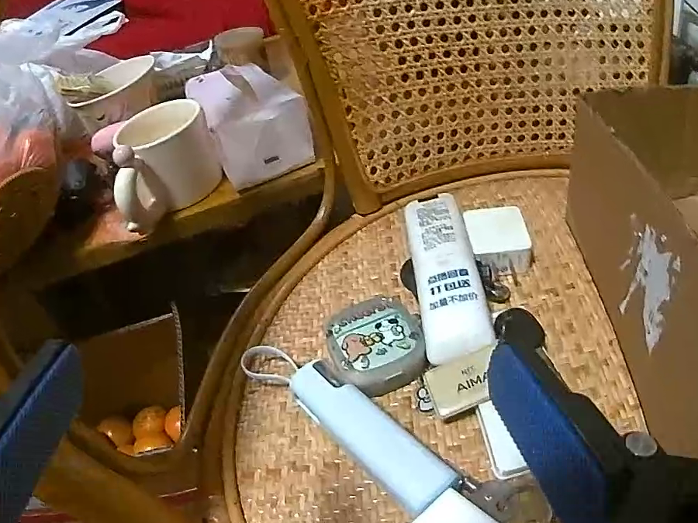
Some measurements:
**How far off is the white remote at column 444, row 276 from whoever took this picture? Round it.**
28 cm, roughly.

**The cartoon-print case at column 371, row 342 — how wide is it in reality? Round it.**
About 6 cm across.

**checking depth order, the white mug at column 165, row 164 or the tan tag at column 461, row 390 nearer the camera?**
The tan tag, I think.

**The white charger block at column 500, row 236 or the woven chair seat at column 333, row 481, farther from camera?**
Farther: the white charger block

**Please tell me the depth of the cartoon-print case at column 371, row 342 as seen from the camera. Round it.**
About 27 cm.

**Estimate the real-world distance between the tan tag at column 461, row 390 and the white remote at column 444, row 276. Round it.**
Estimated: 7 cm.

